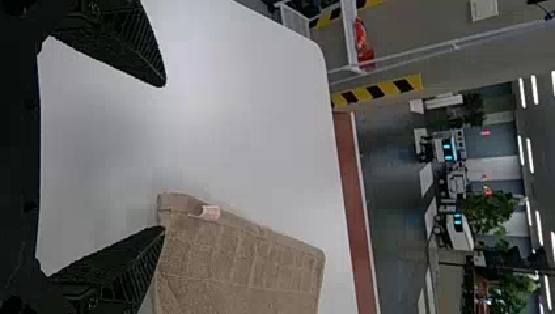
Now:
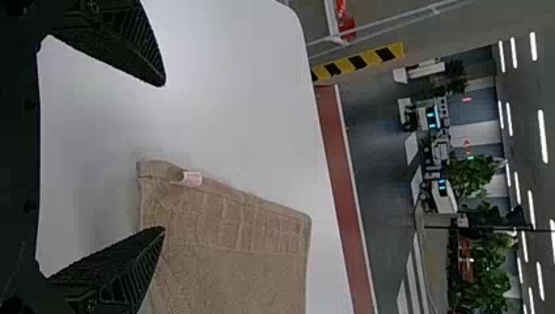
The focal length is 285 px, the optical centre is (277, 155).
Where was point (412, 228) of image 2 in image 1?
[425, 263]
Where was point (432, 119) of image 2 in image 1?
[448, 151]
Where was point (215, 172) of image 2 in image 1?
[232, 204]
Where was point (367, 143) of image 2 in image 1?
[380, 172]
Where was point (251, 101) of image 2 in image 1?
[272, 133]
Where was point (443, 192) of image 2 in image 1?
[458, 228]
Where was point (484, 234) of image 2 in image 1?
[503, 276]
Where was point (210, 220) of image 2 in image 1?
[224, 254]
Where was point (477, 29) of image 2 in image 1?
[497, 66]
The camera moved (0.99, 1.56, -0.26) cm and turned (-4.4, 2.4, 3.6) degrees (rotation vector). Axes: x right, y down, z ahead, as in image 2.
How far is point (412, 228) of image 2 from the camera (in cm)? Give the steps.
In image 1: (425, 263)
Lens distortion: small
With the camera's turn undone = (425, 263) rotated by (4.4, -2.4, -3.6) degrees = (412, 228)
Parallax in x = 412 - 412 = 0 px, too small to triangulate
Depth ~ 574.8 cm
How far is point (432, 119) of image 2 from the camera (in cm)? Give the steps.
In image 1: (448, 151)
Lens distortion: small
With the camera's turn undone = (448, 151) rotated by (4.4, -2.4, -3.6) degrees = (432, 119)
Parallax in x = 432 - 432 = 0 px, too small to triangulate
Depth ~ 625.7 cm
